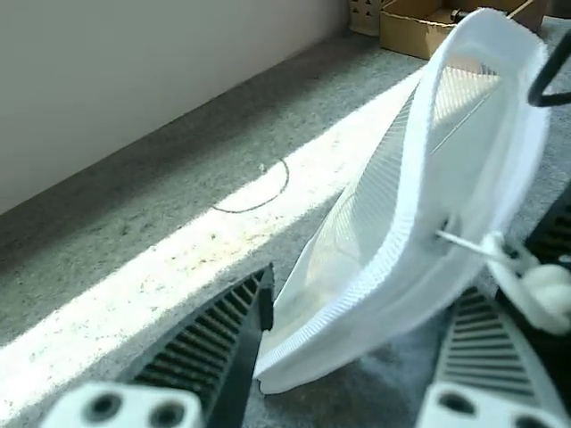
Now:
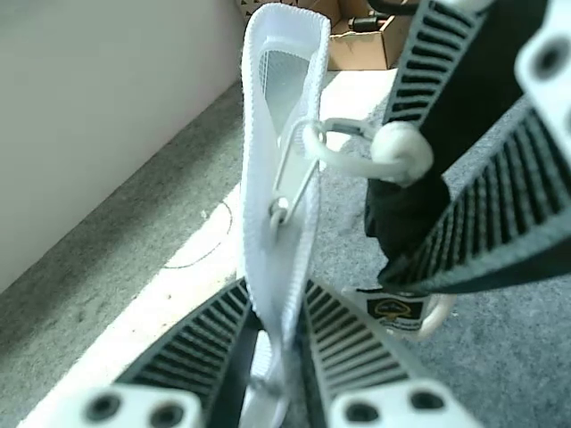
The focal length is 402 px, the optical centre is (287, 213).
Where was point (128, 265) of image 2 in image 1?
[178, 195]
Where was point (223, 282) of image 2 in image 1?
[267, 237]
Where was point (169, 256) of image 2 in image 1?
[219, 198]
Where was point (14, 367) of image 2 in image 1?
[53, 260]
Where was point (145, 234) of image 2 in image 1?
[199, 170]
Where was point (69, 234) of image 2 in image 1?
[124, 150]
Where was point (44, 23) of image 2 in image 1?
out of view
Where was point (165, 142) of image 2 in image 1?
[234, 85]
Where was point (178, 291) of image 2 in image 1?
[223, 233]
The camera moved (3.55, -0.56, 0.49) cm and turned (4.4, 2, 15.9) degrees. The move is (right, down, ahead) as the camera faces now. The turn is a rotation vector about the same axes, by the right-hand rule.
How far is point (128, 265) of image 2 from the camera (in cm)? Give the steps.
Match in image 1: (178, 195)
Lens distortion: small
Without the rotation = (178, 195) rotated by (-4.4, -2, -15.9) degrees = (166, 258)
Parallax in x = 166 − 128 = 38 px
Pixels from centre = 166 − 287 = -121 px
Depth = (focal length × move right − pixels from centre × move ahead) ÷ parallax = (402 × 3.55 − (-121) × 0.49) ÷ 38 = (1427.1 − (-59.29)) ÷ 38 = 1486.39 ÷ 38 = 39.1 cm
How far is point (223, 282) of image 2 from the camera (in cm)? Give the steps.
Match in image 1: (267, 237)
Lens distortion: small
Without the rotation = (267, 237) rotated by (-4.4, -2, -15.9) degrees = (265, 274)
Parallax in x = 265 − 223 = 42 px
Pixels from centre = 265 − 287 = -22 px
Depth = (focal length × move right − pixels from centre × move ahead) ÷ parallax = (402 × 3.55 − (-22) × 0.49) ÷ 42 = (1427.1 − (-10.78)) ÷ 42 = 1437.88 ÷ 42 = 34.2 cm
